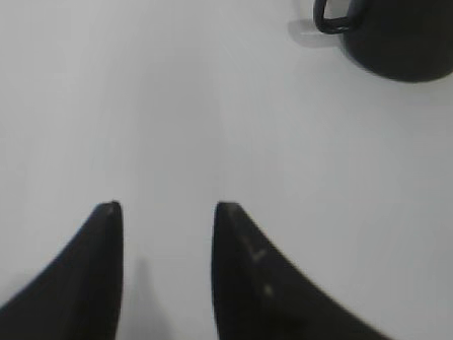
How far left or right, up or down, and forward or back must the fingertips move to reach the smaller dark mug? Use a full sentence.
To bring the fingertips to the smaller dark mug, the gripper must move 17.2 centimeters right, 0.2 centimeters up and 24.4 centimeters forward.
